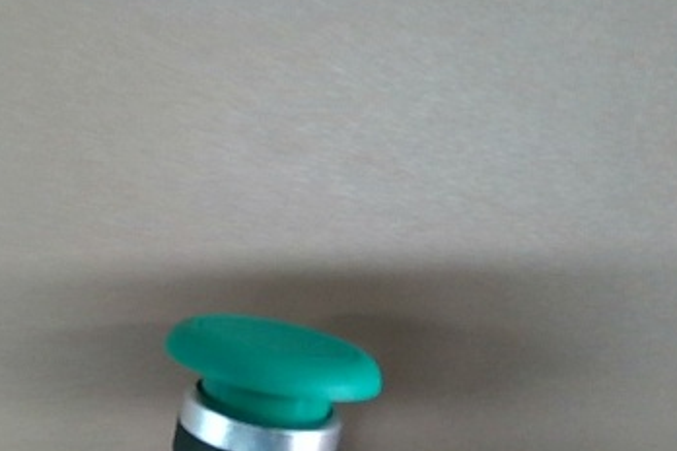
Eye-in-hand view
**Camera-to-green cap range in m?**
roughly 0.130 m

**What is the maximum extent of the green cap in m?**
roughly 0.038 m

